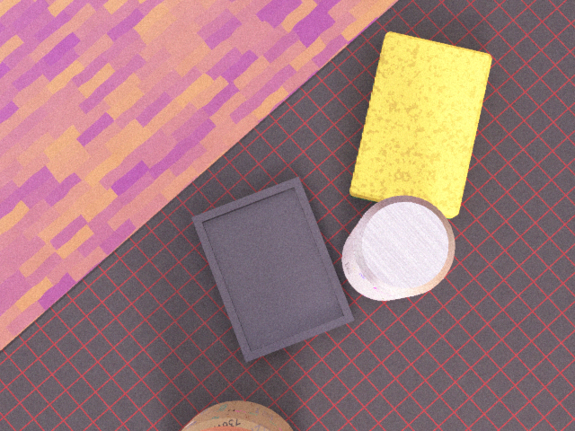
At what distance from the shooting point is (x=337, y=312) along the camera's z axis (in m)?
0.68

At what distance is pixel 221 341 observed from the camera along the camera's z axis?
678 mm

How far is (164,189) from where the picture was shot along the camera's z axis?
4.975 ft

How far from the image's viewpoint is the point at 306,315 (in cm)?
67.6

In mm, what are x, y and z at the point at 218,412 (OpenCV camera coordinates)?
(-38, 110, 589)

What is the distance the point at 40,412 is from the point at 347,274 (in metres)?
0.21

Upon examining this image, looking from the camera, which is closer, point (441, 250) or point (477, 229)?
point (441, 250)

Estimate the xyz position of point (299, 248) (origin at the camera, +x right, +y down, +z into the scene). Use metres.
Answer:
(0.008, 0.021, 0.680)

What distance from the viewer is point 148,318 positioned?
0.68 metres

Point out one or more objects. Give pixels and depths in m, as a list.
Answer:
- can (399, 249): 0.549 m

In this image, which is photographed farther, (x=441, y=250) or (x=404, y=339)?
(x=404, y=339)

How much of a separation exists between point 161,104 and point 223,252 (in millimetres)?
880

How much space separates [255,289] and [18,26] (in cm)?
99.3

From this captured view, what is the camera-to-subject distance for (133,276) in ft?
2.24

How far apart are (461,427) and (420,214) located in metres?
0.19

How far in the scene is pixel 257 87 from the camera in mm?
1531

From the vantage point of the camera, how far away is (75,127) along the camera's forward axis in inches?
60.06
